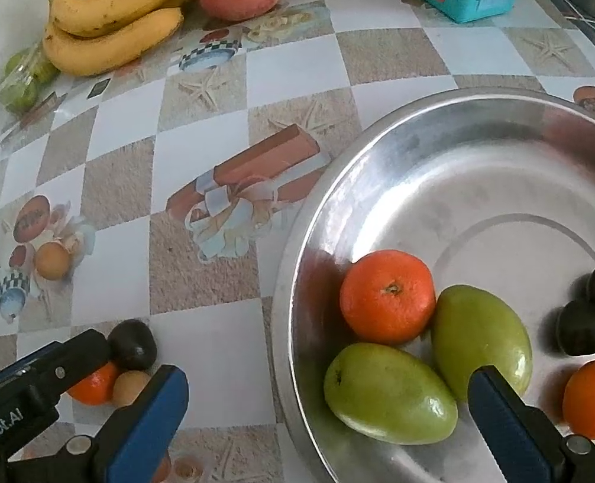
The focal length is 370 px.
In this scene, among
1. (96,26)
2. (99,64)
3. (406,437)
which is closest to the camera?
(406,437)

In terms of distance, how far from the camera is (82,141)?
248 mm

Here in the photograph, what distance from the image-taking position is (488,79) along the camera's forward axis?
0.635 feet

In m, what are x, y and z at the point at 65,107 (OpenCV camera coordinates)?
(-0.222, -0.131, 0.278)

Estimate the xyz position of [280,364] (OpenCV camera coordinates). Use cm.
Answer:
(-0.7, 4.5, 12.9)

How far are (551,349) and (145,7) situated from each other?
0.37 metres

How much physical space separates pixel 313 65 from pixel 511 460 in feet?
0.77

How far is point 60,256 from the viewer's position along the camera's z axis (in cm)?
19.6

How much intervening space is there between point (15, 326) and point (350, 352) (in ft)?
0.80

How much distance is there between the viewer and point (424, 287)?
0.429 feet

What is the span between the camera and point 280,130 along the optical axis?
0.21 m

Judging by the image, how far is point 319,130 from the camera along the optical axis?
0.20 meters

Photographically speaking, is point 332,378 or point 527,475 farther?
point 332,378

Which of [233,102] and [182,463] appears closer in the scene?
[182,463]

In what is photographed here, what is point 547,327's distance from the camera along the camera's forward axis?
13.8 cm

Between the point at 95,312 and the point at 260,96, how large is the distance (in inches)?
6.62

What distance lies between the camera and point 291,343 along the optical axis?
0.13 m

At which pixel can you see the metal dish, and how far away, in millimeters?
(552, 170), 160 millimeters
